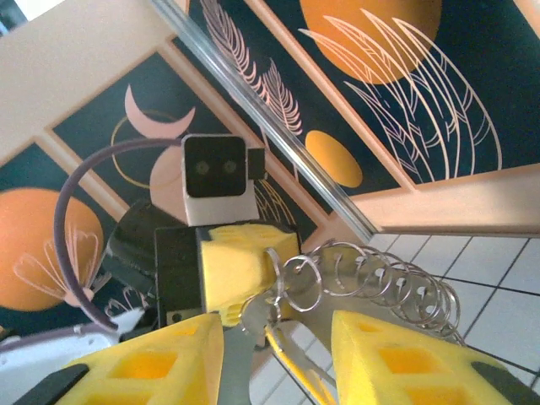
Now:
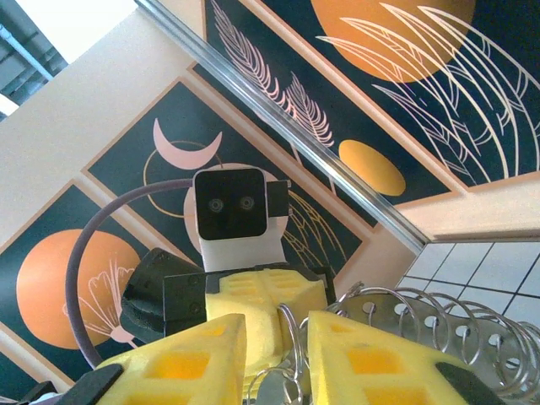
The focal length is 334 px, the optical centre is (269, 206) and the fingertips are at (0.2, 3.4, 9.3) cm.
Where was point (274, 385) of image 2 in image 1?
[258, 307]
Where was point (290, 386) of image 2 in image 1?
[272, 308]
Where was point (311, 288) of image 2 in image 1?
[287, 238]
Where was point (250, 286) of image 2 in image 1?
[237, 236]
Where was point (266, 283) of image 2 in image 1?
[250, 233]
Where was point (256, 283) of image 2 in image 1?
[242, 233]
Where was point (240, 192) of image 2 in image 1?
[224, 157]
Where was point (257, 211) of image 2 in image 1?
[238, 174]
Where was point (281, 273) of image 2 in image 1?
[261, 227]
